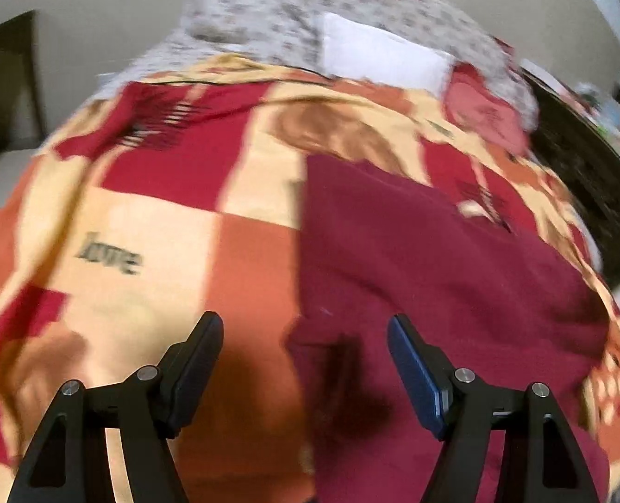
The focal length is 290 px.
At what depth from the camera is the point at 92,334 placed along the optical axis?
134mm

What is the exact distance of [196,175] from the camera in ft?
0.74

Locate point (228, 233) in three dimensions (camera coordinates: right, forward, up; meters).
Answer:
(-0.060, 0.203, 0.013)

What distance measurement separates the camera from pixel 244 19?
0.58m

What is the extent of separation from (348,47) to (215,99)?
48.1 cm

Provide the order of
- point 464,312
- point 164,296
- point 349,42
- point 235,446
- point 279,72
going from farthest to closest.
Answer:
point 349,42 > point 279,72 > point 464,312 > point 164,296 > point 235,446

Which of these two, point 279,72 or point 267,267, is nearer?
point 267,267

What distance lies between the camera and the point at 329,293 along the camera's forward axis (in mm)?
195

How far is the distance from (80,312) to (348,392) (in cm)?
18.1

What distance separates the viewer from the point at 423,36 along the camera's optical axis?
650 mm

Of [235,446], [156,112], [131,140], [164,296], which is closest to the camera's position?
[235,446]

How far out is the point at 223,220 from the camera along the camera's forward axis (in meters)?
0.20

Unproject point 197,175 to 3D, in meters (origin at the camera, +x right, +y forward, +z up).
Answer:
(-0.097, 0.225, 0.065)

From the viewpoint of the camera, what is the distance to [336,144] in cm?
30.8

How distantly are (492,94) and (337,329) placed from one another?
42.36 inches

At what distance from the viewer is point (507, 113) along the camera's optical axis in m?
0.72

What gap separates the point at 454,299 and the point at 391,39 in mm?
768

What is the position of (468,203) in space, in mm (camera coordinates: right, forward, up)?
(186, 295, 56)

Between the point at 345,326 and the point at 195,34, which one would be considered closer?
the point at 345,326

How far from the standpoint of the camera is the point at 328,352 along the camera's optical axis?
17.7 cm

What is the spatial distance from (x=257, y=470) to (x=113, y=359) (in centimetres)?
10.9

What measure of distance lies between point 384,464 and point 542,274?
0.911 feet

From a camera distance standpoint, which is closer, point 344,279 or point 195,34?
point 344,279
